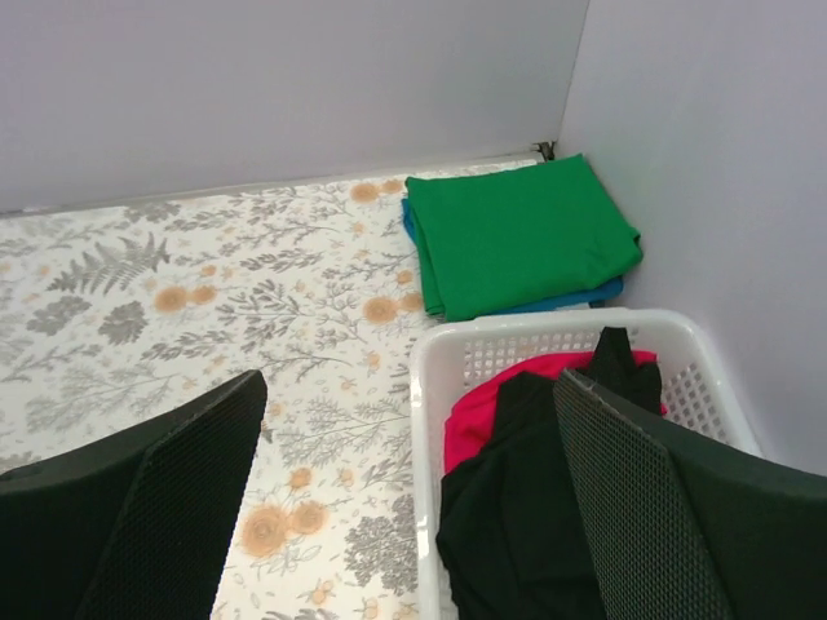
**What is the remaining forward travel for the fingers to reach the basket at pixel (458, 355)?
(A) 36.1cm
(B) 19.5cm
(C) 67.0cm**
(B) 19.5cm

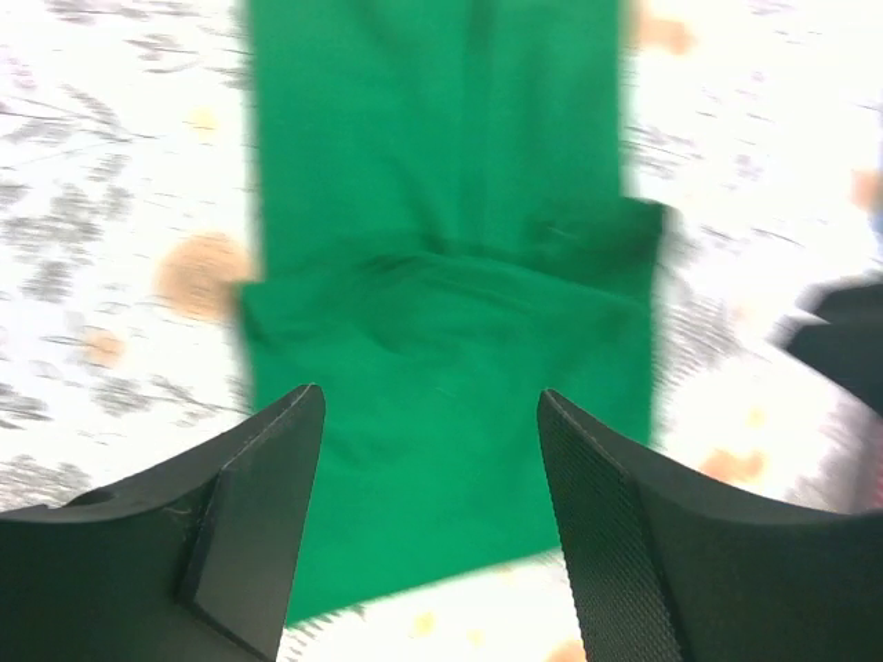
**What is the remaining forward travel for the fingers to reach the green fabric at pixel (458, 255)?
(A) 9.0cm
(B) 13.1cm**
(B) 13.1cm

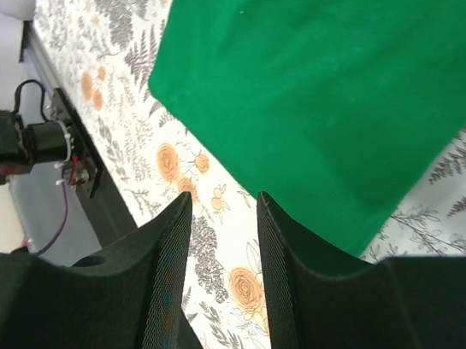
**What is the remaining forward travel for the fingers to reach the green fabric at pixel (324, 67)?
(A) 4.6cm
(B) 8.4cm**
(B) 8.4cm

